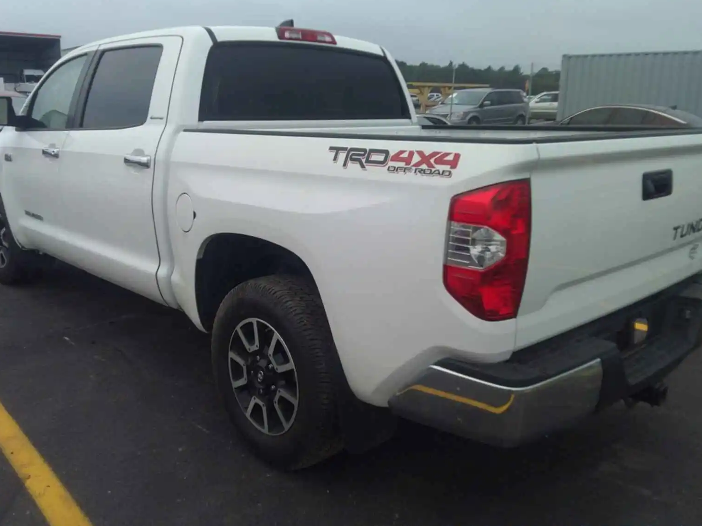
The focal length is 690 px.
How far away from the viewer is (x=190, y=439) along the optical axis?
3.42 metres

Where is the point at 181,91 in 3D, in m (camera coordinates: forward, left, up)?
(3.52, 0.87, 0.89)

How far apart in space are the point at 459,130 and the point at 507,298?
2.49 m

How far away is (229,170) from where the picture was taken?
10.1 ft

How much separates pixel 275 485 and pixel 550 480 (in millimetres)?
1231

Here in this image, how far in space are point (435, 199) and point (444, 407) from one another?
70cm

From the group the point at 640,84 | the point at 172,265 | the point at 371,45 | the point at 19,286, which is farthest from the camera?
the point at 640,84

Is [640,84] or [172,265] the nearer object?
[172,265]

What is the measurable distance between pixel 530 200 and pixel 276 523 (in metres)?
1.64

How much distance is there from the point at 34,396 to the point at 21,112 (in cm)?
235

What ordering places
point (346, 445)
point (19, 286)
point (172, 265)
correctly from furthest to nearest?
point (19, 286), point (172, 265), point (346, 445)

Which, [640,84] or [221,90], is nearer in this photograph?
[221,90]

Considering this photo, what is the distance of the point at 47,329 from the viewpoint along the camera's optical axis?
4.88 m

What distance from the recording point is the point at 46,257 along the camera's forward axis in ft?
17.9

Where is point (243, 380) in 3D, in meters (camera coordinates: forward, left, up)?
(3.20, 0.50, -0.55)

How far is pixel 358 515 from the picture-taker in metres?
2.89

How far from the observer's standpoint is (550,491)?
308 centimetres

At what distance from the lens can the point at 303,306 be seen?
2.80 metres

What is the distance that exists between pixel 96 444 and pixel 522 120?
23.6 m

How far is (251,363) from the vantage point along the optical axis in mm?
3132

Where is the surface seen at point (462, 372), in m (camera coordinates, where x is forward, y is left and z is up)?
(2.31, -0.37, -0.36)

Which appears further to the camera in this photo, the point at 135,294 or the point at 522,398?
the point at 135,294

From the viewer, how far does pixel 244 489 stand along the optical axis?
302 centimetres
